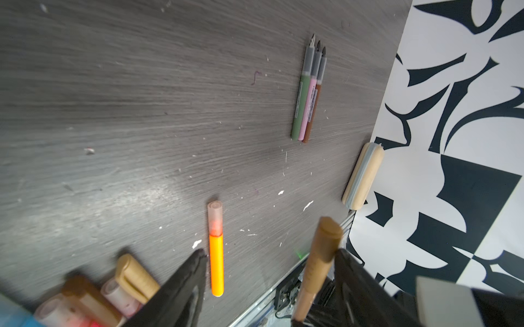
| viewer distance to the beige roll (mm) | 479 |
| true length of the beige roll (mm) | 183 |
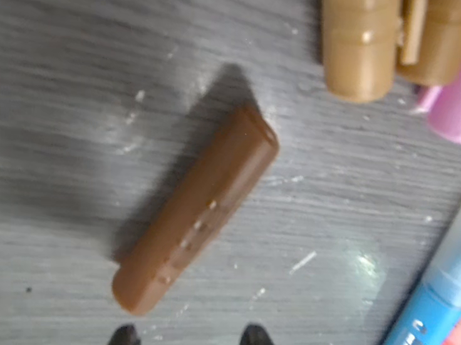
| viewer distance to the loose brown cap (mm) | 93 |
